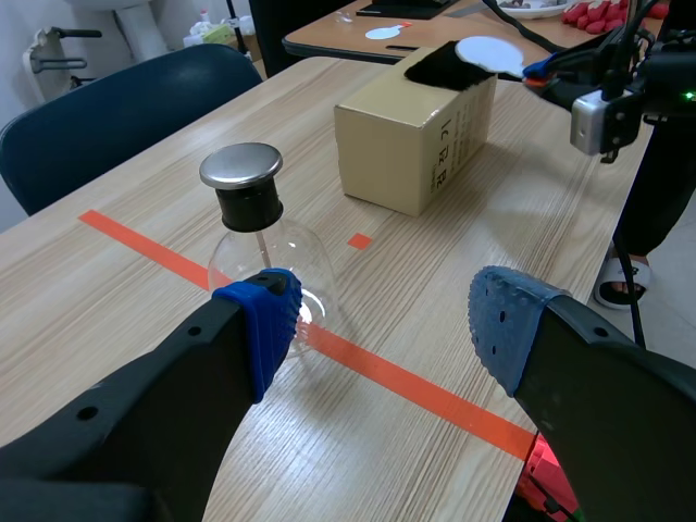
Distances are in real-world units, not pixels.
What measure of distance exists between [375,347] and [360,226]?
0.150 m

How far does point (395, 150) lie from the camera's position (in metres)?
0.403

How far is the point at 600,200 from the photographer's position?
1.413 feet

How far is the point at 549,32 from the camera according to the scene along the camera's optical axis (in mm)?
769

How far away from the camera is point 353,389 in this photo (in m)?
0.308

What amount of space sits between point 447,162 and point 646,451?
402mm

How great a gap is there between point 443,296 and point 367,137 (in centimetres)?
17.1

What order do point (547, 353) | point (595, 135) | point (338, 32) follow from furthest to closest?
1. point (338, 32)
2. point (595, 135)
3. point (547, 353)

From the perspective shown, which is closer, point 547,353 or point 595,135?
point 547,353

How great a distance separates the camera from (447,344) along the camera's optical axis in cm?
32.8

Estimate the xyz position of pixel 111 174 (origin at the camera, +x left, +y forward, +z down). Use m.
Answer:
(0.322, 0.568, -0.128)

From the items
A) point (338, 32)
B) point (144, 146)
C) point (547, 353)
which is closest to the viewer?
point (547, 353)

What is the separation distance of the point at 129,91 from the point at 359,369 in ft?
1.901

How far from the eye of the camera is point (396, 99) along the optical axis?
0.410 metres

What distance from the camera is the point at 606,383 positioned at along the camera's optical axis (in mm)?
84

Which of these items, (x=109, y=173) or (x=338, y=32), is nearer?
(x=109, y=173)

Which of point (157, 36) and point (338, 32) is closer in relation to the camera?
point (338, 32)

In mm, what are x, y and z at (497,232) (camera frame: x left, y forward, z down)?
(-141, 412, -37)

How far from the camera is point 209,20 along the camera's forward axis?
2295 mm

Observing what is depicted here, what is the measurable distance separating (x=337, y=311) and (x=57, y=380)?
0.232m

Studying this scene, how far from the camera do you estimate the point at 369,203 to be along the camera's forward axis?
0.465 meters

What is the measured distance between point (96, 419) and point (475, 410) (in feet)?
0.861

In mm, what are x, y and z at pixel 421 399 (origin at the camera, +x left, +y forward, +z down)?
(-49, 298, 90)
